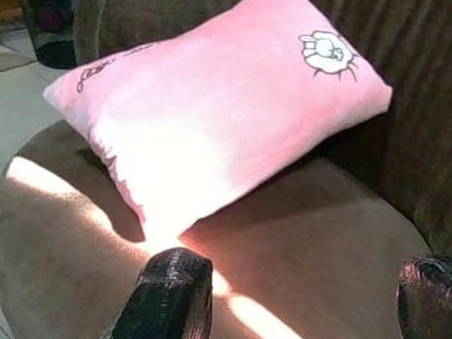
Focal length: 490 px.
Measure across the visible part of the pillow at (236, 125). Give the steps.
Real size ≈ 21.9 cm
Endpoints: (183, 35), (268, 178)
Size in the image = √((268 − 183)² + (178 − 35)²) = 166 px
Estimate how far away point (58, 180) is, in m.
0.643
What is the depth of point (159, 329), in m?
0.068
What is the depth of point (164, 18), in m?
0.736
